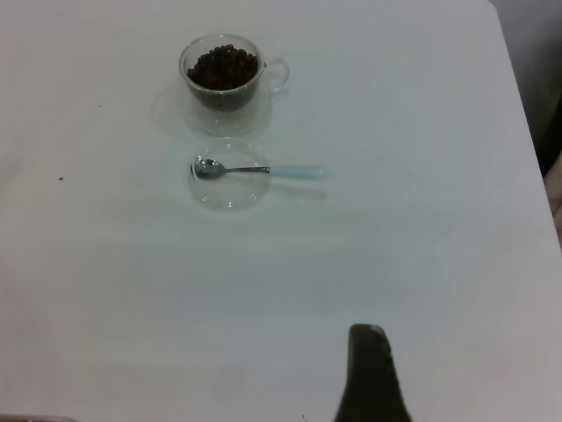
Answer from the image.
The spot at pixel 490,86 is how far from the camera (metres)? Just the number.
0.645
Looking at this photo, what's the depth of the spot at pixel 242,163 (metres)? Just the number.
0.583
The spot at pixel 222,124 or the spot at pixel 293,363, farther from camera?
spot at pixel 222,124
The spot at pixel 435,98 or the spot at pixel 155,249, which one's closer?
spot at pixel 155,249
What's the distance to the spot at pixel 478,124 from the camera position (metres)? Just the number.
0.612
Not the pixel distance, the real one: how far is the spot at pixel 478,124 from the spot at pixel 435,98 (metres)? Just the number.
0.058
